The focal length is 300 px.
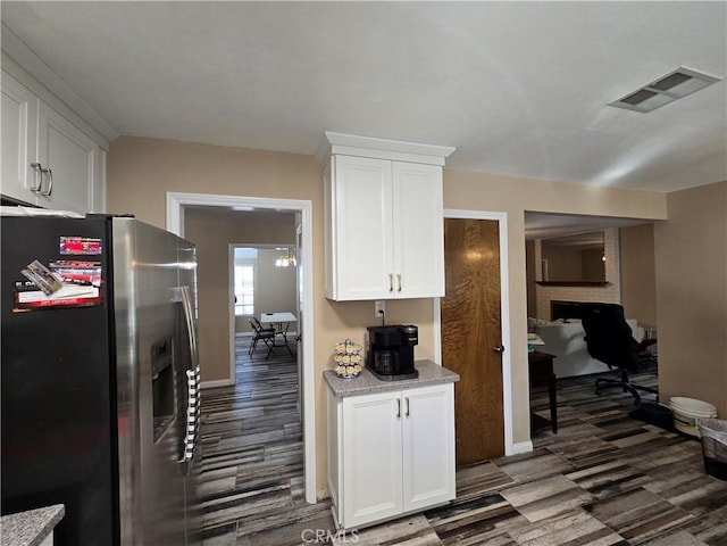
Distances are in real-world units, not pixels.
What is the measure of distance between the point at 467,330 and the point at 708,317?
267 centimetres

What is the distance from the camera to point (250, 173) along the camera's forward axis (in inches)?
85.5

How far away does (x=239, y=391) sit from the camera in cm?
439

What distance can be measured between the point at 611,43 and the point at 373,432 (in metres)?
2.28

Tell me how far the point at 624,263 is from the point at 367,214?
586cm

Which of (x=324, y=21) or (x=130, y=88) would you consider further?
(x=130, y=88)

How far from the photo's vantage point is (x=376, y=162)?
6.79 ft

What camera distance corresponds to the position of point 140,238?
111 centimetres

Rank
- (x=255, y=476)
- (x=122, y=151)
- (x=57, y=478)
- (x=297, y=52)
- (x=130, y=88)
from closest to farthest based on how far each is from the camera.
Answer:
(x=57, y=478) < (x=297, y=52) < (x=130, y=88) < (x=122, y=151) < (x=255, y=476)

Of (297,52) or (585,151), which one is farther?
(585,151)

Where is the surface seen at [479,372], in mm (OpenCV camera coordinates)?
(1038, 886, 2676)

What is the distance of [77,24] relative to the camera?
1.09 metres

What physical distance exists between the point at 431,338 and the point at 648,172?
2.55 meters

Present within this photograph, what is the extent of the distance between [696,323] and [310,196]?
13.7 feet

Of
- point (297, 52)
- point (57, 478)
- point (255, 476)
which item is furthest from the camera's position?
point (255, 476)

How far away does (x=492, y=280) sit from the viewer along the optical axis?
272 cm

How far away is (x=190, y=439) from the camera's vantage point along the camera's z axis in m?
1.41

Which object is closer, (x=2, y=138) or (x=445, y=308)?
(x=2, y=138)

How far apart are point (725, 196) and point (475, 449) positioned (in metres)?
3.50

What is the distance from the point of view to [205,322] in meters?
4.62

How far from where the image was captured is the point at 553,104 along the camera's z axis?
1646 millimetres

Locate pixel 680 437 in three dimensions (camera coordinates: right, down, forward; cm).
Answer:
(317, 164, 300)

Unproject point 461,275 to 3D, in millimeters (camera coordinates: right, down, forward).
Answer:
(866, 25, 2645)
